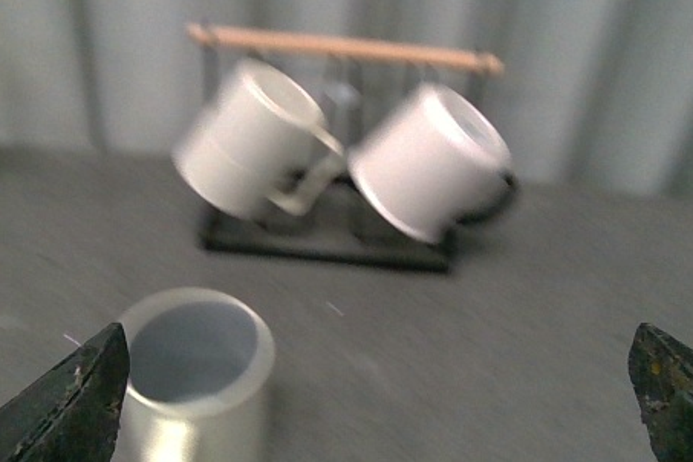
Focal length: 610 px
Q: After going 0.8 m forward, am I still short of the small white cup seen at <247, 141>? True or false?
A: False
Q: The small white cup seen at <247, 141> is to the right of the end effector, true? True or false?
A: False
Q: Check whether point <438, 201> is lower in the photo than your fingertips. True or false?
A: False
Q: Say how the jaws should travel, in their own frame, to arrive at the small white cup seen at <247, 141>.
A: Left 0.062 m, then down 0.119 m, then forward 0.339 m
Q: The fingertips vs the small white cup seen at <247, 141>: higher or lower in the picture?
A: Lower
